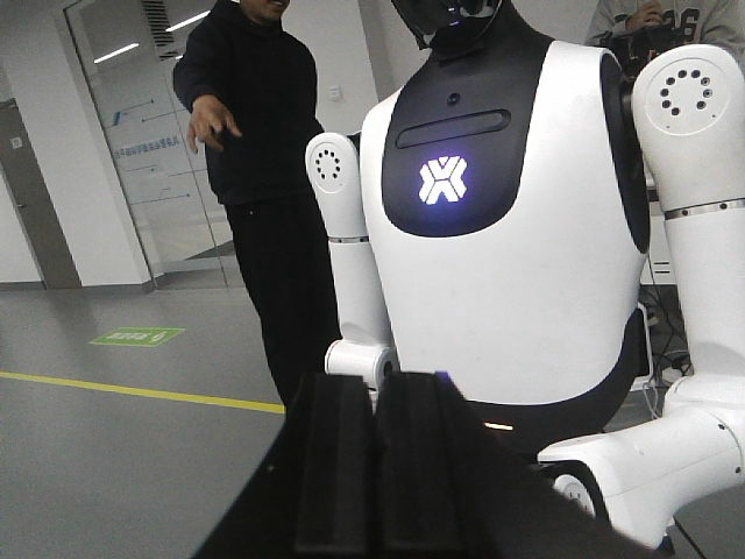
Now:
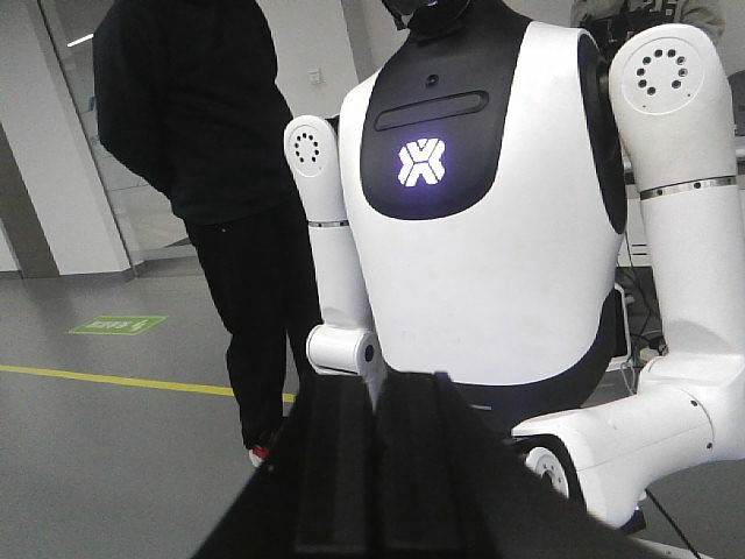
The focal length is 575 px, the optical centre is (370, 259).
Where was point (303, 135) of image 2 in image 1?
[324, 152]
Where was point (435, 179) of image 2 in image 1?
[456, 197]
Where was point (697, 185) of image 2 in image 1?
[723, 206]
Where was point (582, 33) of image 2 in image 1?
[605, 52]
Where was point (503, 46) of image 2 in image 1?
[524, 65]
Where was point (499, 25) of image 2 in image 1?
[521, 44]
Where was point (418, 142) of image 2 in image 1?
[439, 160]
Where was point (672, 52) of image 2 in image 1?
[696, 73]
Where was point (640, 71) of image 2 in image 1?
[664, 92]
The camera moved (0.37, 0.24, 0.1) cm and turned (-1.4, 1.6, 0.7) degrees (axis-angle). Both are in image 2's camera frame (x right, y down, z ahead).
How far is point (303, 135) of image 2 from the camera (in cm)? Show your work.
In image 1: (324, 152)
Lens distortion: small
Corrected for the turn = (324, 152) rotated by (1.4, -1.6, -0.7) degrees = (306, 138)
Disparity in x = 306 - 303 = 3 px, too small to triangulate
Depth ≈ 75.1 cm
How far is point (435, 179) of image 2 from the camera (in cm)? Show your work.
In image 1: (456, 197)
Lens distortion: small
Corrected for the turn = (456, 197) rotated by (1.4, -1.6, -0.7) degrees = (439, 182)
Disparity in x = 439 - 435 = 4 px, too small to triangulate
Depth ≈ 57.1 cm
